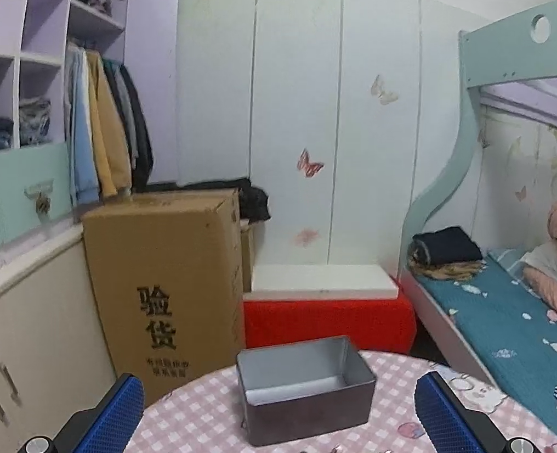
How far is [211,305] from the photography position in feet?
3.179

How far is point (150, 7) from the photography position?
1.306m

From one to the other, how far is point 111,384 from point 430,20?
218.5cm

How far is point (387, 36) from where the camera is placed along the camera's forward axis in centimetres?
143.4

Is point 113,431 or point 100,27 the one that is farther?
point 100,27

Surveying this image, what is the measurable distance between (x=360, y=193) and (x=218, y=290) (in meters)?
0.961

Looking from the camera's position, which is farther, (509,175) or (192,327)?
(509,175)

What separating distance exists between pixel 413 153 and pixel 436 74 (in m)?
0.451

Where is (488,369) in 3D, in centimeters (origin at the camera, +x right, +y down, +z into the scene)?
(65.7, 41.6, 83.6)

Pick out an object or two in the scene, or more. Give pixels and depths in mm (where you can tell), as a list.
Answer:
- tall cardboard box (166,287): 952 mm
- open grey tin box (306,389)
- red bench (325,320): 1400 mm
- bunk bed (555,331): 960 mm

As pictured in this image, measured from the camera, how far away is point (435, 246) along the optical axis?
144.8 centimetres

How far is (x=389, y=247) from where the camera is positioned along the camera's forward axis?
67.40 inches

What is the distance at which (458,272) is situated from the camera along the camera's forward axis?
4.598 feet

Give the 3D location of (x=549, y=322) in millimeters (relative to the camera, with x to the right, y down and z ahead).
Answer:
(1125, 339, 1027)

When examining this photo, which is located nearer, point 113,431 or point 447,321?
point 113,431

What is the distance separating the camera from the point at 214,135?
1564mm

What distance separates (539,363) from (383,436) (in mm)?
893

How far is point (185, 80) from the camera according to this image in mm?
1488
